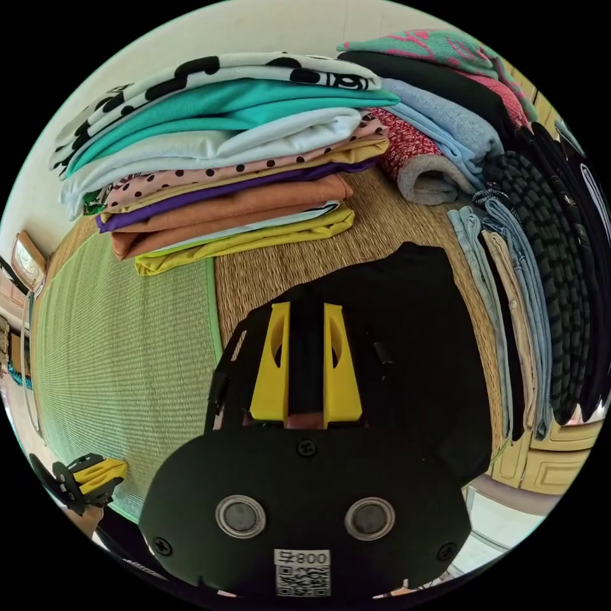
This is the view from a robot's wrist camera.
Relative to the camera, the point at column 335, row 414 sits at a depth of 6.0 cm.
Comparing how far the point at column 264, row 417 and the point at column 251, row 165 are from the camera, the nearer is the point at column 264, row 417.
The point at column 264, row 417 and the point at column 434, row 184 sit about 38.4 cm from each other.
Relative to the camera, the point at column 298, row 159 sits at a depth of 10.9 cm.
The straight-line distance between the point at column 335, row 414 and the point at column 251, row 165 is 16.0 cm.
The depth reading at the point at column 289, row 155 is 10.3 cm.
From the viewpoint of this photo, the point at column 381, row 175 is 24.3 cm away.
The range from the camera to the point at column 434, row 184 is 21.4 cm.
